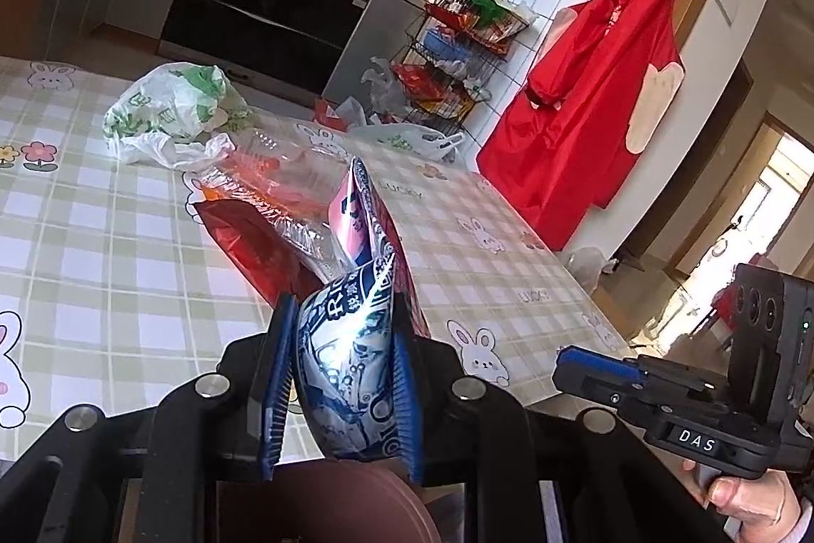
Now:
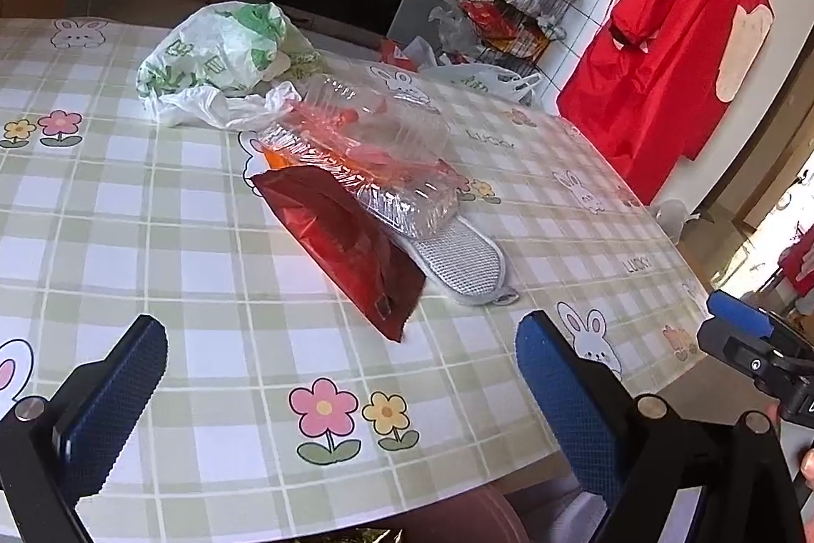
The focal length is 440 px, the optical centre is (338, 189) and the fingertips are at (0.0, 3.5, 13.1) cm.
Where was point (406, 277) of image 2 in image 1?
[310, 288]
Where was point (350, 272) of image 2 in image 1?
[265, 279]
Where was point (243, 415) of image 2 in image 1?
[181, 377]
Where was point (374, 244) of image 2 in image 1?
[285, 260]
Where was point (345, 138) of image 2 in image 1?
[267, 180]
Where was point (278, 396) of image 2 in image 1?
[208, 365]
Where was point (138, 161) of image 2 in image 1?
[103, 188]
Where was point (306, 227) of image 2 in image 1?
[232, 242]
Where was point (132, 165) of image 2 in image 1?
[98, 191]
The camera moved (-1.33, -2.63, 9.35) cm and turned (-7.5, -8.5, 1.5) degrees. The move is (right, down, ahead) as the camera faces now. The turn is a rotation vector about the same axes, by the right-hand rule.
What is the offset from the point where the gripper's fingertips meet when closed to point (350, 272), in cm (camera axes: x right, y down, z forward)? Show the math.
Match in image 1: (265, 279)
Lens distortion: small
With the camera's turn undone = (265, 279) rotated by (7.5, 8.5, -1.5) degrees = (333, 220)
Parallax in y = 220 - 272 = -52 px
Pixels from centre = 220 - 189 = 31 px
Depth = (focal length · move down - pixels from centre · move ahead) / parallax = (440 · (-2.63) - 31 · 9.35) / (-52) = (-1157.2 - 289.85) / (-52) = -1447.05 / (-52) = 27.8 cm
Right of the camera = (x - centre x) · depth / focal length = (350 - 338) · 27.8 / 440 = 0.8 cm
Down from the camera = (y - centre y) · depth / focal length = (272 - 189) · 27.8 / 440 = 5.2 cm
From the fingertips = (right, down, depth) - fingertips = (0.8, 5.2, 27.8) - (0.0, 3.5, 13.1) = (0.8, 1.7, 14.7) cm
Between the fingers? no
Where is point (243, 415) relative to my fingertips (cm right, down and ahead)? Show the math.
Match in image 1: (181, 377)
Lens distortion: large, but it has little effect on this depth
With the camera's turn undone = (181, 377) rotated by (7.5, 8.5, -1.5) degrees = (260, 309)
Parallax in y = 309 - 415 = -106 px
Pixels from centre = 309 - 189 = 120 px
Depth = (focal length · move down - pixels from centre · move ahead) / parallax = (440 · (-2.63) - 120 · 9.35) / (-106) = (-1157.2 - 1122) / (-106) = -2279.2 / (-106) = 21.5 cm
Right of the camera ≈ -5.2 cm
Down from the camera ≈ 12.4 cm
From the fingertips = (right, down, depth) - fingertips = (-5.2, 12.4, 21.5) - (0.0, 3.5, 13.1) = (-5.2, 8.9, 8.4) cm
Between the fingers? no
